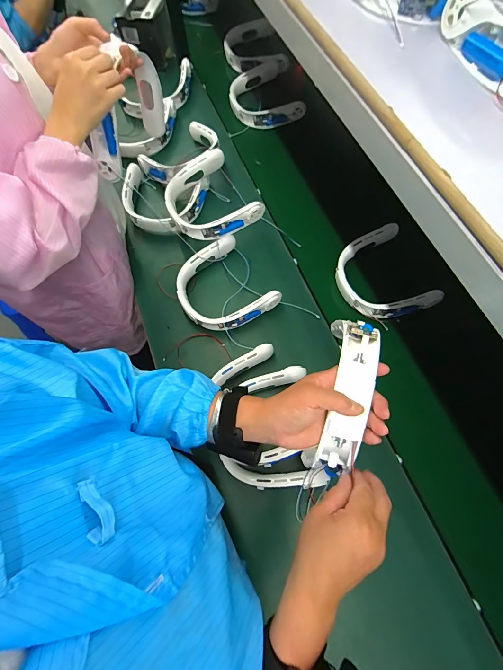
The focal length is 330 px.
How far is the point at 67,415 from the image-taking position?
25.1 cm

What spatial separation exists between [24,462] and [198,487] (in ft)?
0.58

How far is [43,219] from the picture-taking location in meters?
0.48

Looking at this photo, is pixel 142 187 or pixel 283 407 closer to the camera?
pixel 283 407

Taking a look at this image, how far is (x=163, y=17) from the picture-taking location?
40.64 inches

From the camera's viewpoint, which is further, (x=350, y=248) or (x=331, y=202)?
(x=331, y=202)

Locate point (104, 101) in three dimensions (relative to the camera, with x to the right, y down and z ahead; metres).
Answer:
(-0.227, -0.361, 0.510)

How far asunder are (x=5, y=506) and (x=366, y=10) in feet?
2.04

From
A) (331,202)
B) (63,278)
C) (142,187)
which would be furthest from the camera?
(331,202)

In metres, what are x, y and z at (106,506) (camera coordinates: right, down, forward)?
(-0.102, 0.120, 0.232)

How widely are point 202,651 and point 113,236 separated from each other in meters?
0.70

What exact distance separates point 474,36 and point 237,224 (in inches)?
20.79

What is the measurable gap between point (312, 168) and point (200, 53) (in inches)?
23.92

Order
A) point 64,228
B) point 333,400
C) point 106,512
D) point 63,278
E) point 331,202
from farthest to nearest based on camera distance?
point 331,202 > point 63,278 > point 64,228 > point 333,400 > point 106,512

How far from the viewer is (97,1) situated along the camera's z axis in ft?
4.19

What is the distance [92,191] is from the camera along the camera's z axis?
53.6 centimetres

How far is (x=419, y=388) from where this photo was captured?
1.03 meters

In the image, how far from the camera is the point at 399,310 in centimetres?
75.1

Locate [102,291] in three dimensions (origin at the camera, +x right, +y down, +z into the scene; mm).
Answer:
(-315, -93, 699)

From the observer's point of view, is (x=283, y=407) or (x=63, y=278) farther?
(x=63, y=278)

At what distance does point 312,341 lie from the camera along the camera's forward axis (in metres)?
0.77

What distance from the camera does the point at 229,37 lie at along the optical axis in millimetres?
1176

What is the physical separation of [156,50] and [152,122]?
0.55 metres
